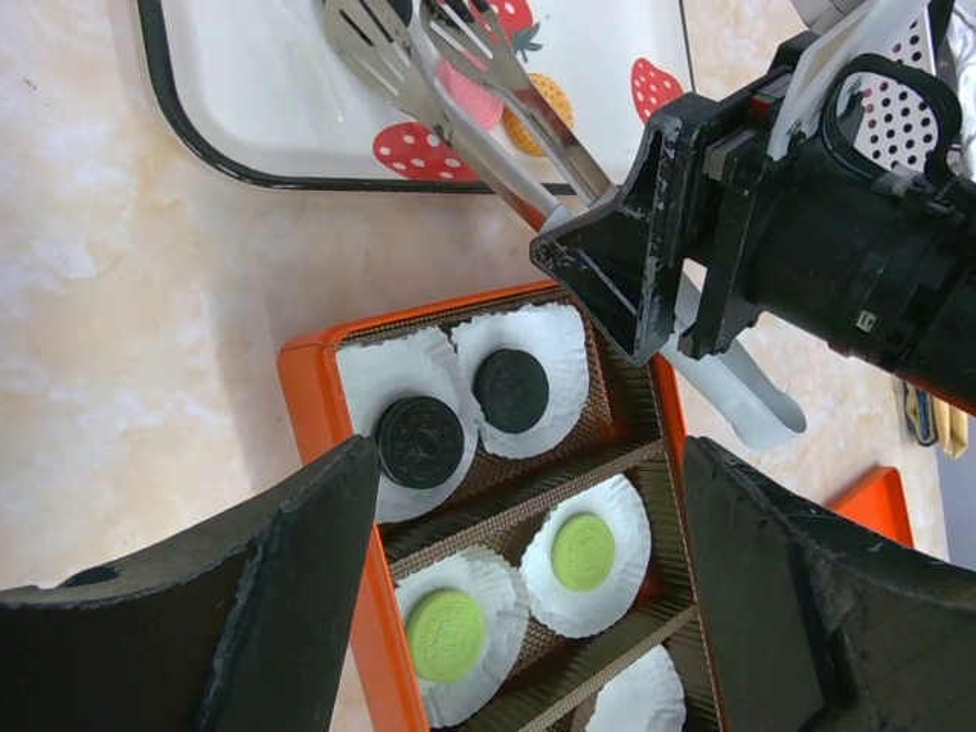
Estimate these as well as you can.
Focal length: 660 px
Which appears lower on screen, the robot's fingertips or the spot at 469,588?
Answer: the spot at 469,588
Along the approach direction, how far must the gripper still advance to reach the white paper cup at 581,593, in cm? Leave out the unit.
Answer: 7
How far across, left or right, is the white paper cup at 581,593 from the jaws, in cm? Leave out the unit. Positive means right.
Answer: 3
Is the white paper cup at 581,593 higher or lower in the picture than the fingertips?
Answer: lower
